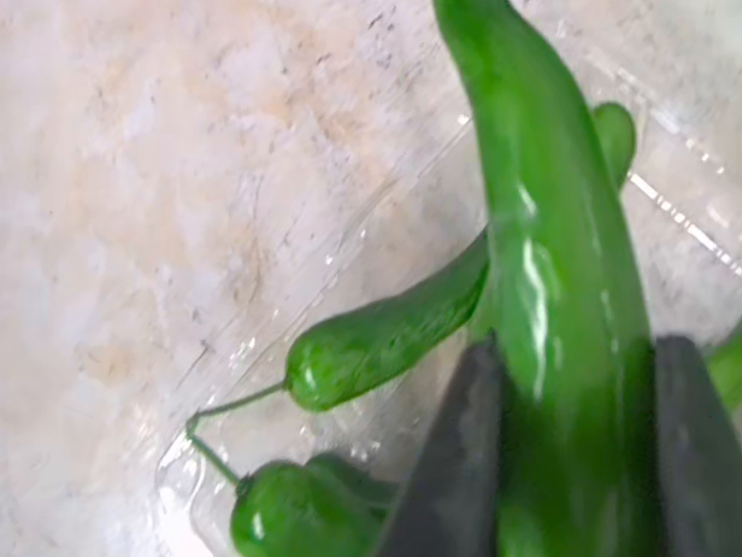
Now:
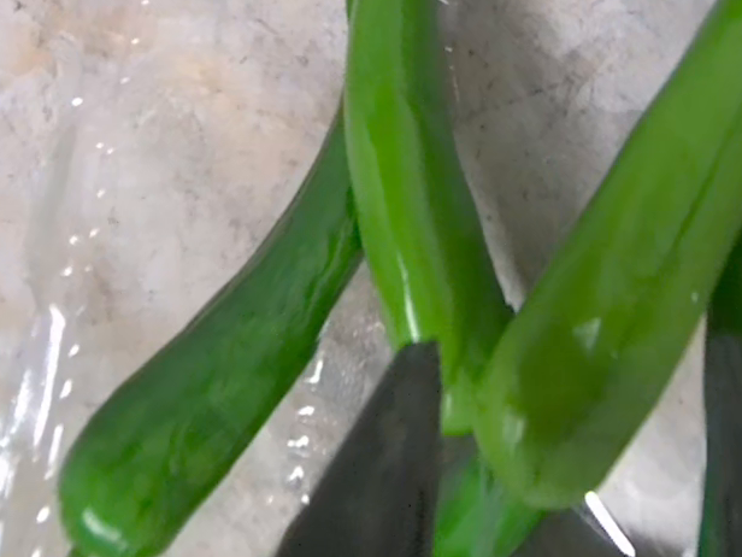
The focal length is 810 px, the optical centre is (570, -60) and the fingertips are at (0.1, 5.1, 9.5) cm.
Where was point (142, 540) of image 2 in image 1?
[327, 399]
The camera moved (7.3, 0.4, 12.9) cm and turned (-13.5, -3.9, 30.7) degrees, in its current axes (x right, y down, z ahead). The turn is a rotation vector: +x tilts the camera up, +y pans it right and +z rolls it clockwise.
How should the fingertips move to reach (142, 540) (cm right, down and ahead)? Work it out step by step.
Match in image 1: (327, 399)
Lens distortion: small
With the camera's turn undone = (327, 399) rotated by (13.5, 3.9, -30.7) degrees = (596, 215)
Parallax in x = 596 - 142 = 454 px
Pixels from centre = 596 - 570 = 26 px
Depth = (focal length · move right - pixels from centre · move ahead) / parallax = (810 · 7.3 - 26 · 12.9) / 454 = (5913 - 335.4) / 454 = 5577.6 / 454 = 12.3 cm
Right of the camera ≈ -6.5 cm
Down from the camera ≈ 8.5 cm
Offset = (right, down, depth) - fingertips = (-6.5, 8.5, 12.3) - (0.1, 5.1, 9.5) = (-6.6, 3.4, 2.8) cm
If I closed now, would that point be between the fingertips? no
